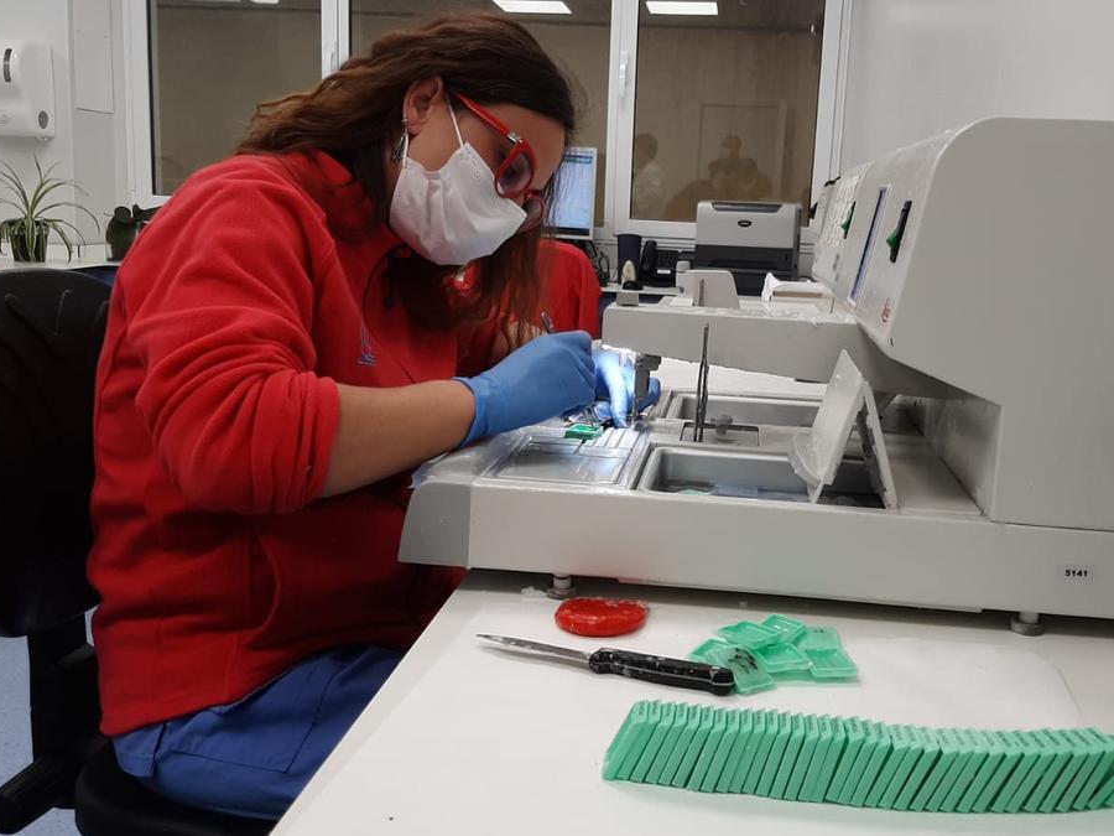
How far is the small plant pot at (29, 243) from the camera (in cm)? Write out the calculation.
Edge pixels: (28, 224), (28, 263)
Real span: about 13.4 cm
Span in pixels = 263 - 224 = 39 px
Focal length: about 970 px
Distance = focal length * real span / span in pixels = 970 * 13.4 / 39 = 333.3 cm
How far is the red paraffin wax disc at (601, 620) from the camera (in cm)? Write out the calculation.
Edge pixels: (554, 615), (649, 615)
Real span: about 8.6 cm
Span in pixels = 649 - 554 = 95 px
Distance = focal length * real span / span in pixels = 970 * 8.6 / 95 = 87.8 cm
